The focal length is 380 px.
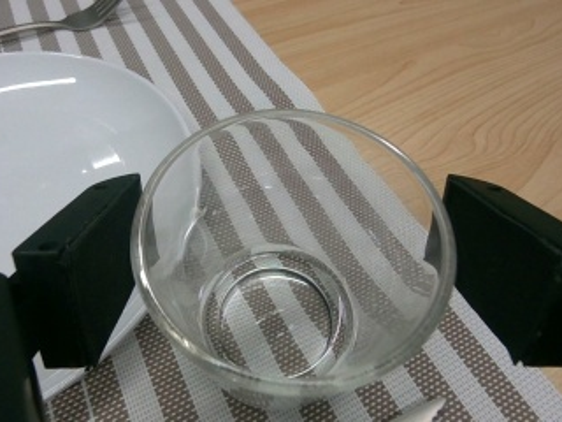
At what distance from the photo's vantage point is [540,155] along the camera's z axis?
0.732 ft

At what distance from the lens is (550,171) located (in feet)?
0.711

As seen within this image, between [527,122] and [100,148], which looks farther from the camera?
[527,122]

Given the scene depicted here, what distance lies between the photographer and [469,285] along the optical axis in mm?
93

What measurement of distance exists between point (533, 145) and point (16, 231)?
28.0cm

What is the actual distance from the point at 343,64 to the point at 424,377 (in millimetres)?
196

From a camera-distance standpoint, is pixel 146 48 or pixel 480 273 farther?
pixel 146 48

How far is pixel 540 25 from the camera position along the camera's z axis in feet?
0.979

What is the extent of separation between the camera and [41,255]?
2.60 inches

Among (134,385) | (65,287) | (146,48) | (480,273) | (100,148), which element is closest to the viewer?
(65,287)

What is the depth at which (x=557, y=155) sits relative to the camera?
22.4cm

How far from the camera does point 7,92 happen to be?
212 mm

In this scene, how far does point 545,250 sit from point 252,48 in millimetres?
230

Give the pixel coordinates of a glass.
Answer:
(292, 264)

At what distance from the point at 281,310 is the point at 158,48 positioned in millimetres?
196

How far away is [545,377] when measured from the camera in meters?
0.156

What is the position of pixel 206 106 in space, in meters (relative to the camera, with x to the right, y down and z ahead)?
(-0.045, -0.062, 0.226)

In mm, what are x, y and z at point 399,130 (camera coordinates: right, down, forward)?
(70, -47, 227)
